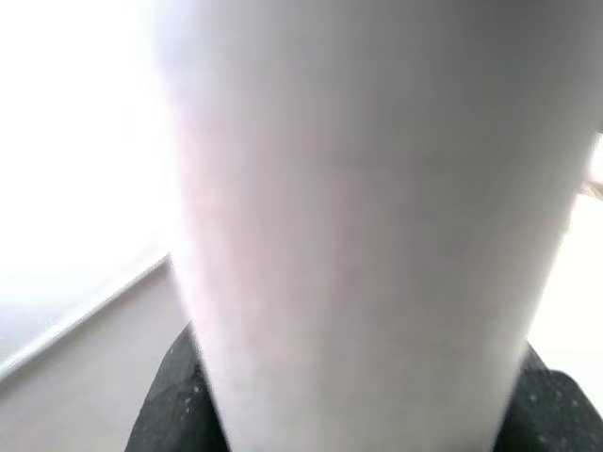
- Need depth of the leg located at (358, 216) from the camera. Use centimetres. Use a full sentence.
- From where the picture was taken, the leg located at (358, 216) is about 3.8 cm away.
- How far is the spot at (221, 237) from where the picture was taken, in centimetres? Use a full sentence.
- The estimated depth of the spot at (221, 237) from the camera is 4.4 cm.
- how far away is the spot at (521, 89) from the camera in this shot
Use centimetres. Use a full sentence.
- Measured from the camera, the spot at (521, 89) is 3.4 cm away.
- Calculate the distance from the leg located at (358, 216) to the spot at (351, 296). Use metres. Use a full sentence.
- distance from the leg located at (358, 216) to the spot at (351, 296) is roughly 0.009 m
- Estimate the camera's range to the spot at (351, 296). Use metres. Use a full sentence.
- The spot at (351, 296) lies at roughly 0.041 m from the camera.
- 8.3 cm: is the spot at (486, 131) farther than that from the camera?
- no
